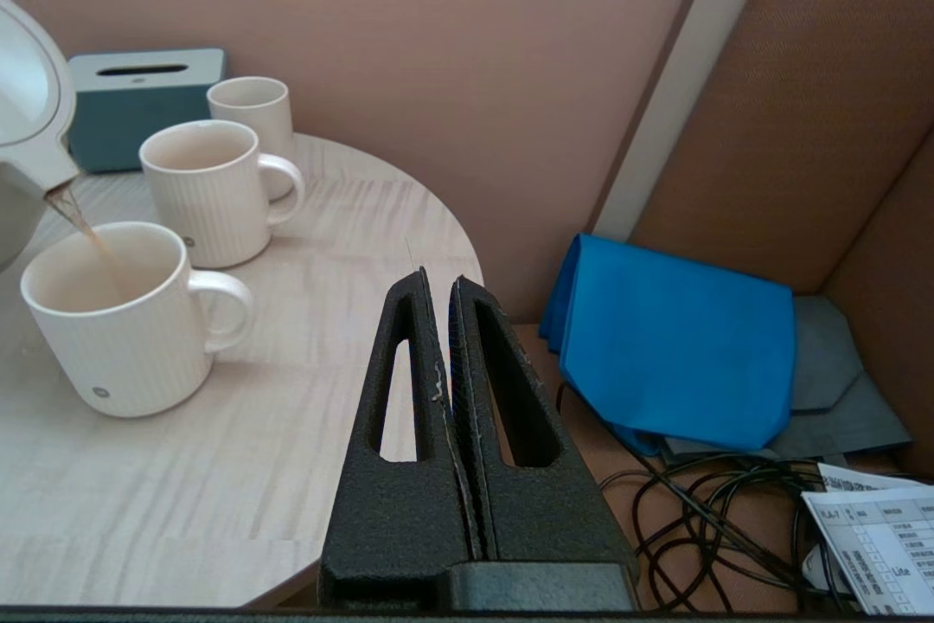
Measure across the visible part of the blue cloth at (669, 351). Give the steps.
Physical size ~ 25.8 cm
Opposite edges: (644, 451), (692, 262)
Size in pixels = sqrt((692 - 644)**2 + (451 - 262)**2) = 195 px
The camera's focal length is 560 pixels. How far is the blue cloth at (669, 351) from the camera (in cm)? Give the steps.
Depth = focal length * physical size / size in pixels = 560 * 25.8 / 195 = 74.1 cm
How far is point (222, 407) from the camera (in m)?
0.37
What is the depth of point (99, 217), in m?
0.55
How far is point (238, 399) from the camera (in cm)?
37.8
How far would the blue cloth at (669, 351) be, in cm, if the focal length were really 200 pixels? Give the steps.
Depth = focal length * physical size / size in pixels = 200 * 25.8 / 195 = 26.5 cm
